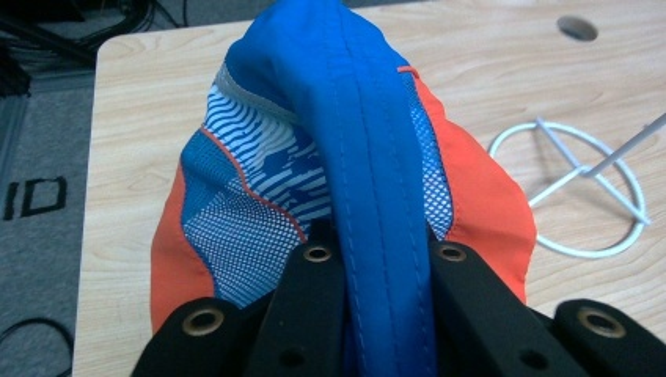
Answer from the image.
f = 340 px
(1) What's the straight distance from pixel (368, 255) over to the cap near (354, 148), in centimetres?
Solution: ~2.6 cm
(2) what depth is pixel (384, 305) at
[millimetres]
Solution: ~72 mm
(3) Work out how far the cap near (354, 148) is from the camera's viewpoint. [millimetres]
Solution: ~83 mm
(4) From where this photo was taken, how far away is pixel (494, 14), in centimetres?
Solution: ~42.2 cm
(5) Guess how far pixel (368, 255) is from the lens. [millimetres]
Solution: ~75 mm
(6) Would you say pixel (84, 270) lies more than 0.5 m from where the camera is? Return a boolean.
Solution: false
